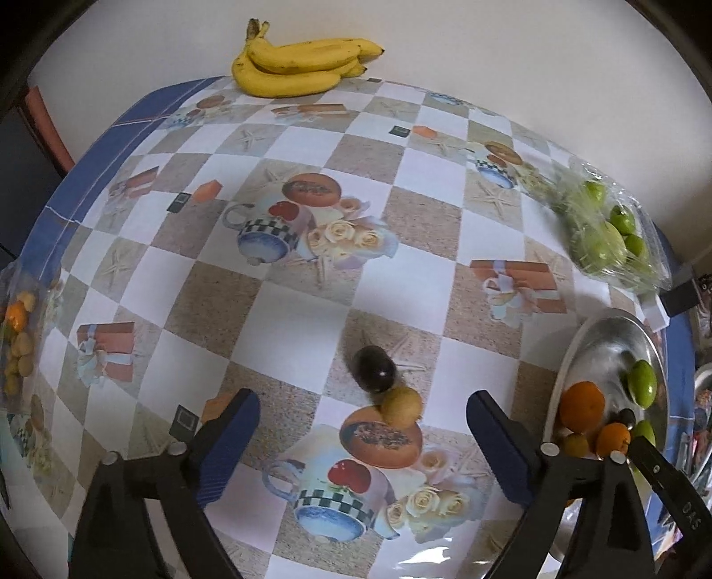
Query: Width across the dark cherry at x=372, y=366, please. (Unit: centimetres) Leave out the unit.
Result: 2.4
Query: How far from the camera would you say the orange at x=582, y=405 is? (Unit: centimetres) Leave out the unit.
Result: 14.3
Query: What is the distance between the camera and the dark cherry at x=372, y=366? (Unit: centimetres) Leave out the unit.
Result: 15.2
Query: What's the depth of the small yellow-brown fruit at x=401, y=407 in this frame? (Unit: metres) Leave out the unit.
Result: 0.146
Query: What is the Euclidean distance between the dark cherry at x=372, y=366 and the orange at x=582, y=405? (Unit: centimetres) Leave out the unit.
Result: 16.0
